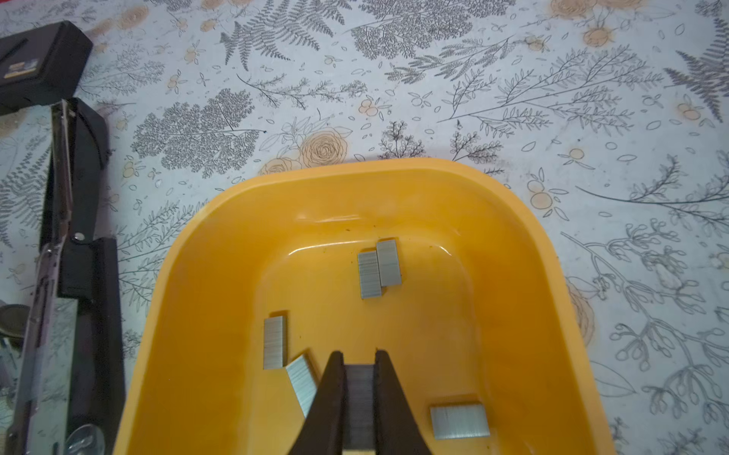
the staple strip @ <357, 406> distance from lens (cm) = 8
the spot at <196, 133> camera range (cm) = 23
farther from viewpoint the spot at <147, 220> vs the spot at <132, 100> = spot at <132, 100>
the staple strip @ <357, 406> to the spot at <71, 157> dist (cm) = 28
